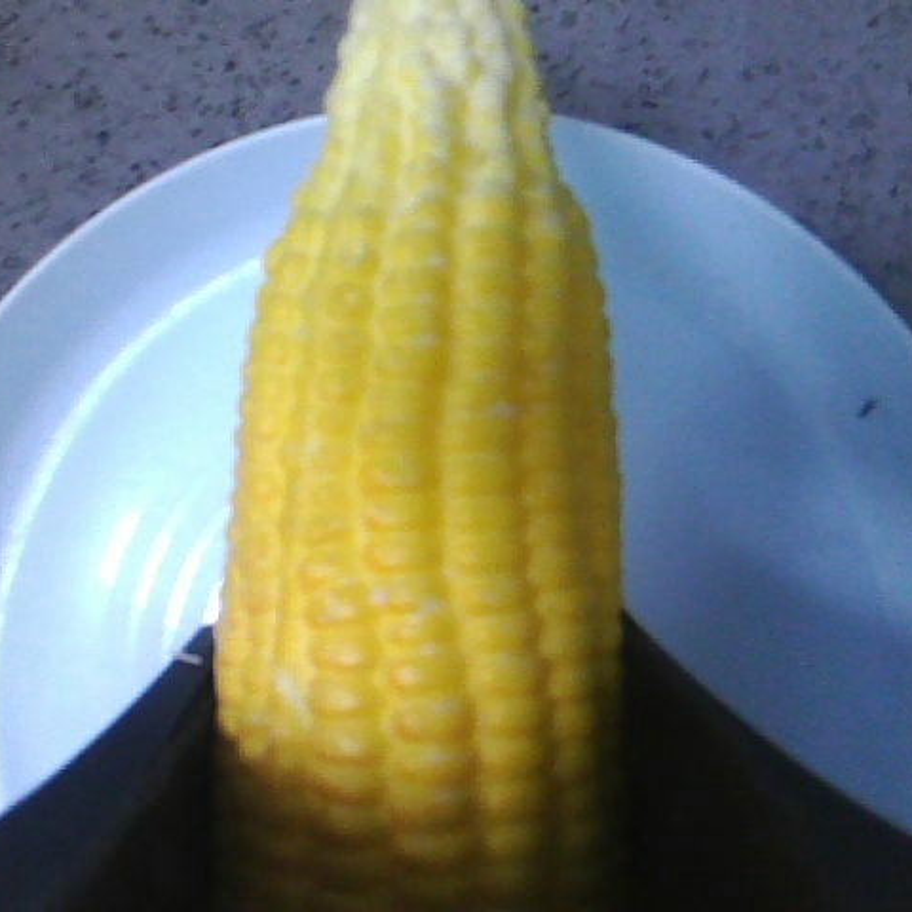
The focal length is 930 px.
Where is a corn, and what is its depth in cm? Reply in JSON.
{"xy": [418, 637], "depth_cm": 8.1}
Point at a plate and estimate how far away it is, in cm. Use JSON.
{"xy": [819, 512], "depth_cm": 15.1}
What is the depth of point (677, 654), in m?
0.15
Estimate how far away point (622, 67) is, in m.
0.17
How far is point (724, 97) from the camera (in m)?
0.17
